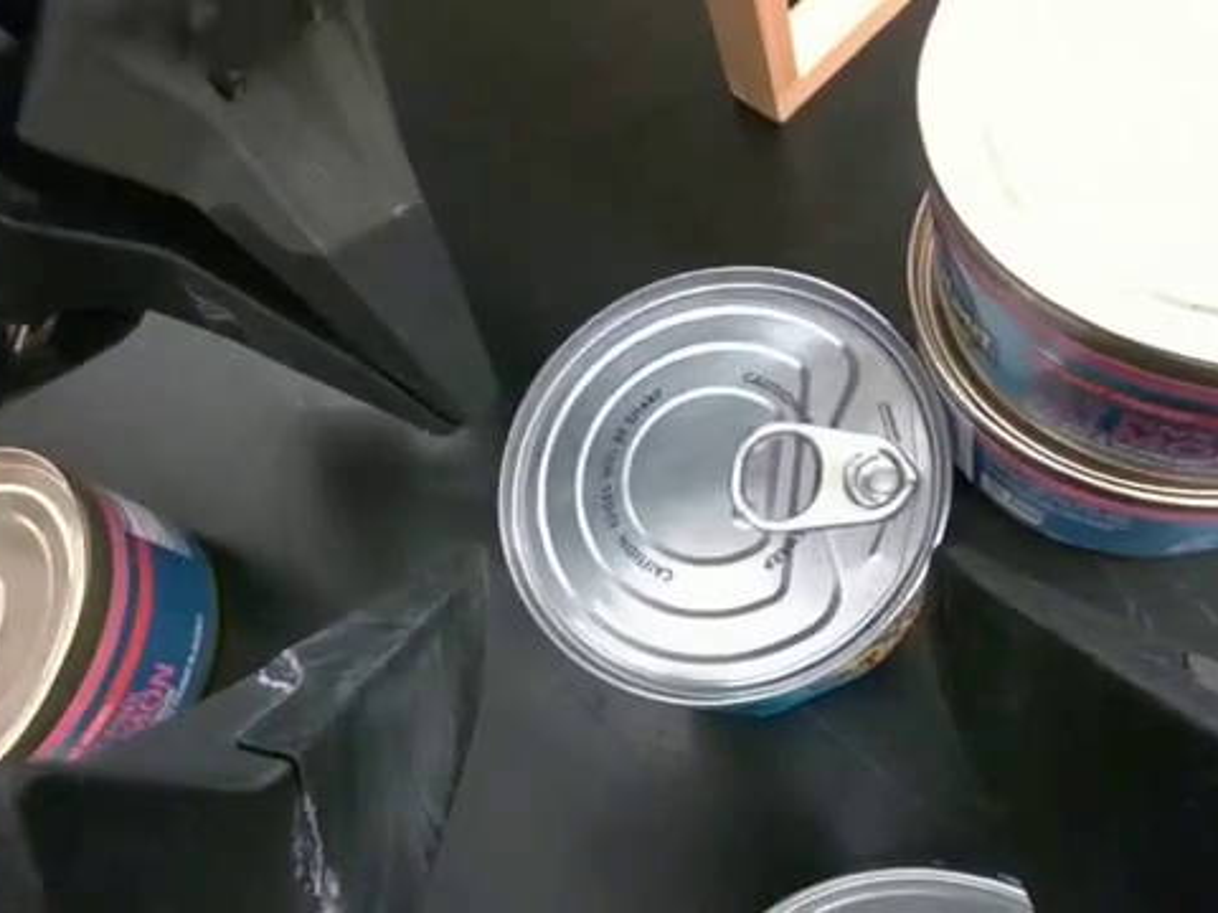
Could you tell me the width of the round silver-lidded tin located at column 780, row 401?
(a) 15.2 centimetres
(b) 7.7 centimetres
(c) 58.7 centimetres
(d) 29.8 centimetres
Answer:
b
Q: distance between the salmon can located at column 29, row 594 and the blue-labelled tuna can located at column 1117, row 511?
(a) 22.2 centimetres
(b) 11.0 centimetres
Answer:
a
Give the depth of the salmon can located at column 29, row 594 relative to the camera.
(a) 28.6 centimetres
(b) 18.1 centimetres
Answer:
b
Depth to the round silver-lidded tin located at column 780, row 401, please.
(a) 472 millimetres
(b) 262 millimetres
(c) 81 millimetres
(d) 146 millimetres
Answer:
d
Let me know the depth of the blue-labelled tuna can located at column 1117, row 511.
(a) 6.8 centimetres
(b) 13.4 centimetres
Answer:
b
